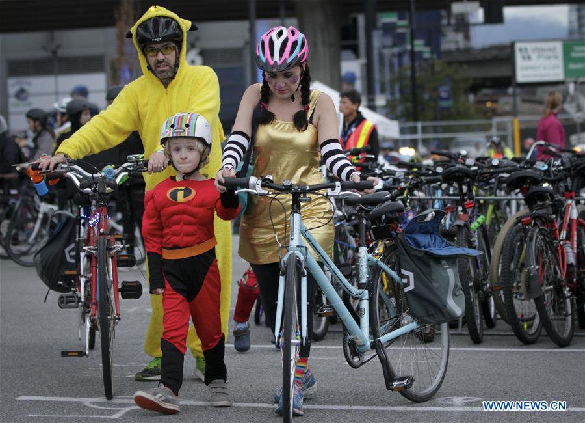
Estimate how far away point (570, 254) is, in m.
14.886
